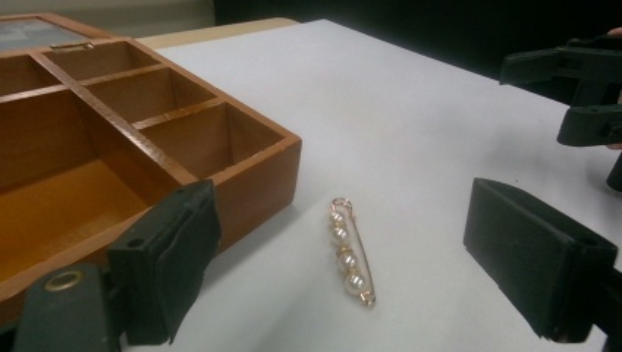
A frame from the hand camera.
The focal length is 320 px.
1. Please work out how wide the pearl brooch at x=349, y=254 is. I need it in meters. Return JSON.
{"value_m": 0.018}
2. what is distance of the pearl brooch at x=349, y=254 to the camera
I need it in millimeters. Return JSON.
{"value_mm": 178}
